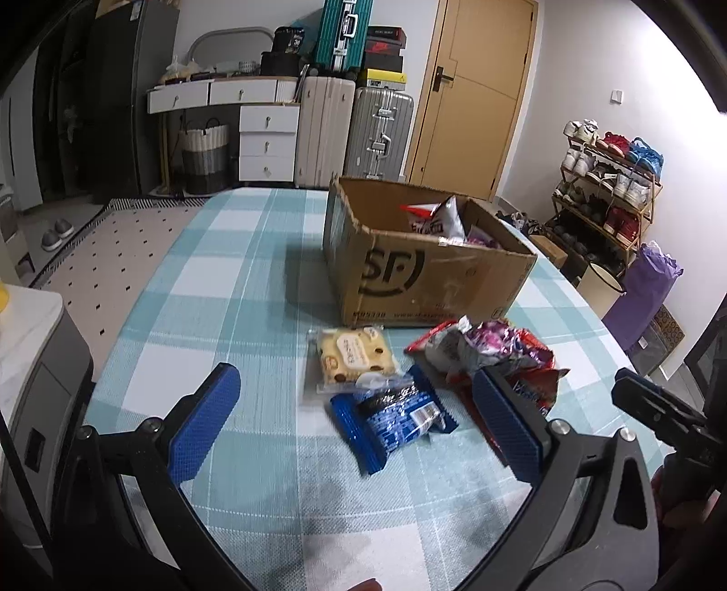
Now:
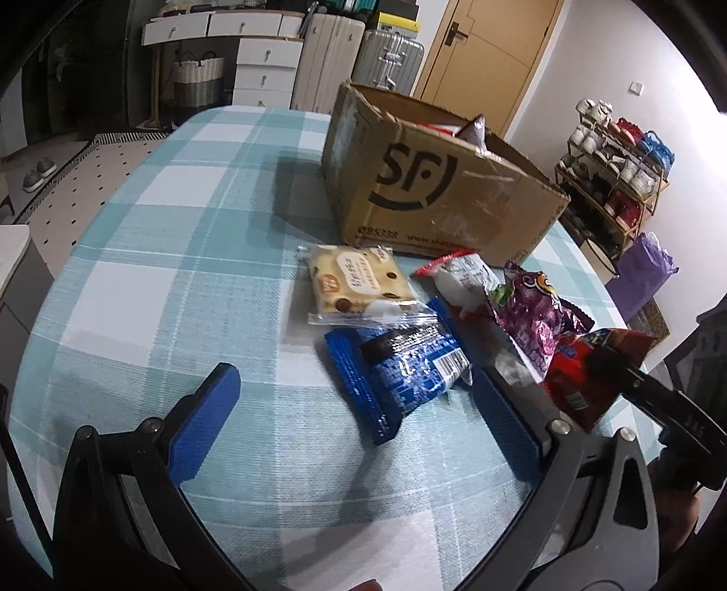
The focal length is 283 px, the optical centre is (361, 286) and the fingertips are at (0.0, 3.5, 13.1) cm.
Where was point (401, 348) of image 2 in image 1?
[385, 405]
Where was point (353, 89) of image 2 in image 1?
[340, 189]
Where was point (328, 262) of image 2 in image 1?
[330, 344]
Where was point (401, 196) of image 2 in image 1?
[384, 286]
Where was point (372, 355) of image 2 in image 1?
[364, 412]
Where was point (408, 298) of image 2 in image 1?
[390, 368]
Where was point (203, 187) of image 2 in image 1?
[226, 279]
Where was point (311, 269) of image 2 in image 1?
[318, 349]
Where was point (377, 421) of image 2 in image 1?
[370, 458]
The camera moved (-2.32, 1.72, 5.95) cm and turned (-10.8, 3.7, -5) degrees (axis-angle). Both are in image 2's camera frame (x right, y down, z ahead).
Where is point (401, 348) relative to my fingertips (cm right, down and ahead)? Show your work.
Same point in image 1: (385, 405)
Lens distortion: small
Corrected for the turn = (385, 405) rotated by (10.8, -3.7, 5) degrees = (358, 347)
Shift in x = 358 - 401 = -43 px
Pixels from centre = 358 - 361 = -3 px
Depth = (focal length * move right - pixels from centre * move ahead) / shift = (283 * (-2.32) - (-3) * 5.95) / (-43) = (-656.56 - (-17.85)) / (-43) = -638.71 / (-43) = 14.9 cm
Right of the camera: about 2.2 cm
Down from the camera: about 3.4 cm
Offset = (right, down, depth) - fingertips = (2.2, 3.4, 14.9) - (0.0, 3.5, 13.1) = (2.2, -0.1, 1.8) cm
Between the fingers? no
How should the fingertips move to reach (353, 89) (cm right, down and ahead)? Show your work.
Same point in image 1: (340, 189)
Lens distortion: too large to triangulate
Estimated depth: about 21.4 cm
Right of the camera: about -0.7 cm
Down from the camera: about -18.1 cm
Offset = (right, down, depth) - fingertips = (-0.7, -18.1, 21.4) - (0.0, 3.5, 13.1) = (-0.7, -21.6, 8.3) cm
Between the fingers? no
